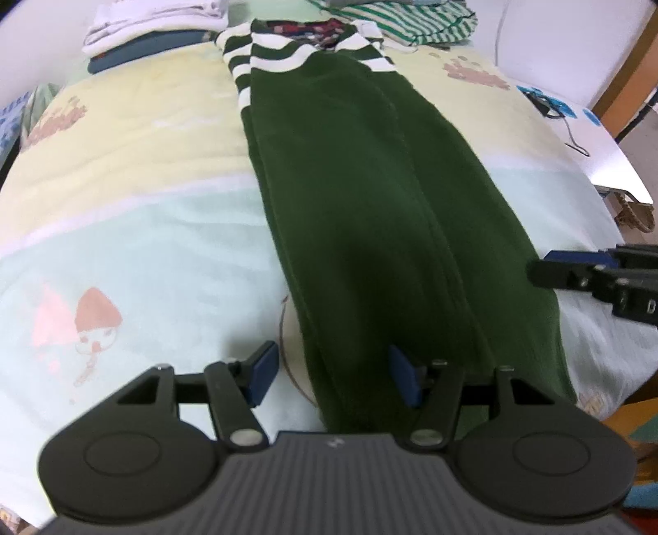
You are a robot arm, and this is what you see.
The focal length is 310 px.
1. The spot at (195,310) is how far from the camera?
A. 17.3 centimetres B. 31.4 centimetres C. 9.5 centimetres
A. 17.3 centimetres
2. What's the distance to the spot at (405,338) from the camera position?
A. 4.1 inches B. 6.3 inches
B. 6.3 inches
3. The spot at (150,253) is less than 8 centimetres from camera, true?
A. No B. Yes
A. No
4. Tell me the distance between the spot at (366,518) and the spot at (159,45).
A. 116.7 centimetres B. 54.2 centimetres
B. 54.2 centimetres
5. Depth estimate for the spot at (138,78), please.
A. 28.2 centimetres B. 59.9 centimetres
A. 28.2 centimetres
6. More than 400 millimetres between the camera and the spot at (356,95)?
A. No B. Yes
A. No
